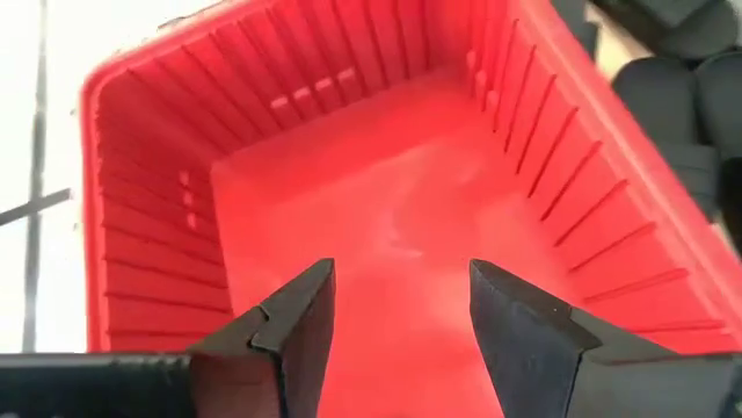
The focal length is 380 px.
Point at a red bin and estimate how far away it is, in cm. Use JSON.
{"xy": [400, 137], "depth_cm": 50.7}
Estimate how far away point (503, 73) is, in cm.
38.0
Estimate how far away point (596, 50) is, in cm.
48.2
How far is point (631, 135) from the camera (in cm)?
25.0
